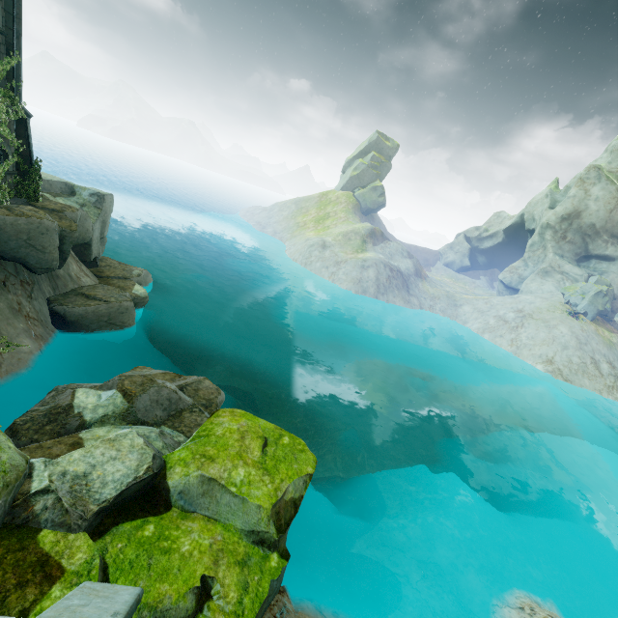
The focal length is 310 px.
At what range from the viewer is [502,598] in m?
10.2

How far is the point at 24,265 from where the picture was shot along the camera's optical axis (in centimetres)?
1328

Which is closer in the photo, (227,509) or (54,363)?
(227,509)

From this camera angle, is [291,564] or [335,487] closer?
[291,564]

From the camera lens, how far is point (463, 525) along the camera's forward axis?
12641 mm

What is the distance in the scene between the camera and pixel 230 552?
6.68 m

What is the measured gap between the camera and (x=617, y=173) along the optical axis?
46.8 meters

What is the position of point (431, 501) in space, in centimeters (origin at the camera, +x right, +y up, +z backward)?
(559, -882, -1415)

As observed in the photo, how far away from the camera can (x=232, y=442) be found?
851 cm

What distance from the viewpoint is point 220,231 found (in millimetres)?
62125

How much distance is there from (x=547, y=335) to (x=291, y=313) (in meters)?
31.5

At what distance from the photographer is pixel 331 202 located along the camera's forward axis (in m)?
63.2

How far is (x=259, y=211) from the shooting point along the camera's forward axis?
71.1 metres

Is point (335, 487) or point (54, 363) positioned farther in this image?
point (335, 487)

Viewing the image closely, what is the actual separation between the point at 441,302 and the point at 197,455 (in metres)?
44.2

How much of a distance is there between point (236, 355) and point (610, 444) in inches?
1481

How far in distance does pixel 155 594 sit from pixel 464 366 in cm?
3558

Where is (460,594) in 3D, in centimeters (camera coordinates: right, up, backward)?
(496, -937, -1015)

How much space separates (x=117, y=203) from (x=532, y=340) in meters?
85.3

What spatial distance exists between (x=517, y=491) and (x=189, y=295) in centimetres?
3477

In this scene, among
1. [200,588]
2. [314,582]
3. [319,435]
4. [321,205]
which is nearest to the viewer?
[200,588]

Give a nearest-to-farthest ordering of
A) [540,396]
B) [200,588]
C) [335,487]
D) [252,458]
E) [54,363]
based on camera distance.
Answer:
[200,588]
[252,458]
[54,363]
[335,487]
[540,396]

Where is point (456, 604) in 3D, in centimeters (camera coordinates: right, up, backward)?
(465, -935, -976)
